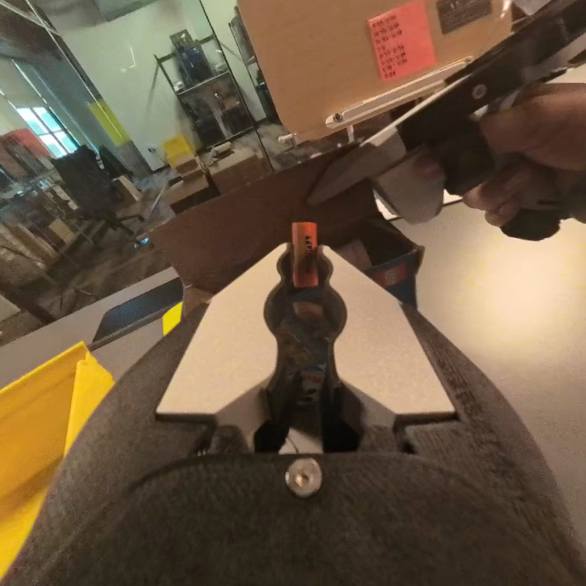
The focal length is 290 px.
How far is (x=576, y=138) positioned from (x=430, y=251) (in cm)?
25.1

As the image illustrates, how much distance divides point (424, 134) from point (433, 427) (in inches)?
5.42

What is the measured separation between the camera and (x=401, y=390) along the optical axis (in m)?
0.069

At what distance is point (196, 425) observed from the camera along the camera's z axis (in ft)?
0.213

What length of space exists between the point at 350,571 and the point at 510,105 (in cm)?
19.0

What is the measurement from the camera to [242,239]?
0.187 m

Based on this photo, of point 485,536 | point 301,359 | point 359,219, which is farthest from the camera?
point 301,359

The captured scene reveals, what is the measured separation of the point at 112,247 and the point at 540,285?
12.957 feet

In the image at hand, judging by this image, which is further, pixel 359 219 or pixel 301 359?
pixel 301 359

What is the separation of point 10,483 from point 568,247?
65.3cm

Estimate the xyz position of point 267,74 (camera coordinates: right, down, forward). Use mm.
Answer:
(-35, -311, 398)

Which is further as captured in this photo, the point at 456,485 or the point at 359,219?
the point at 359,219

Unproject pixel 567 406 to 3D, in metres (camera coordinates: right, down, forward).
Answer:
(0.198, 0.081, 0.205)

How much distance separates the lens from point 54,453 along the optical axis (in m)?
0.350

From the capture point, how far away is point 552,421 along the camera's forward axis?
0.202 meters

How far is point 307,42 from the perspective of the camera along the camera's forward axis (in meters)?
0.382

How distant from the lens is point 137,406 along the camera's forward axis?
0.224 ft

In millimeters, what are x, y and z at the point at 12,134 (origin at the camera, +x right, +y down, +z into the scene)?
(-3669, -2098, 3919)

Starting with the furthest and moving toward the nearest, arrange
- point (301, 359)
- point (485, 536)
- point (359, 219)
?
point (301, 359)
point (359, 219)
point (485, 536)

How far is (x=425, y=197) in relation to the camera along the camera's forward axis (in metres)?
0.163

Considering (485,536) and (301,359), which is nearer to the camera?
(485,536)

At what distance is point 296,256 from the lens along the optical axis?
14.8cm

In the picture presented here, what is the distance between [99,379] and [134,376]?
0.295 meters
